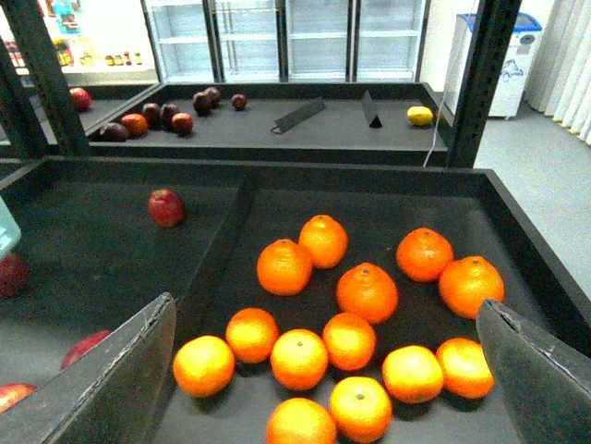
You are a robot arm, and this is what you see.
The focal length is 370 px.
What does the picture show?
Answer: Round orange fruits sit in a dark display bin, with a few dark red ones in other sections and glass-doored shelving behind.
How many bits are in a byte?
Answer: Eight bits
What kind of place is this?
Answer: A grocery store produce section.
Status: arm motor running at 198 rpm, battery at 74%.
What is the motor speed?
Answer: 198 rpm
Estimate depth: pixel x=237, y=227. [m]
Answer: roughly 0.820 m
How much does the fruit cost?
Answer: I can't tell the fruit's price from this photo.
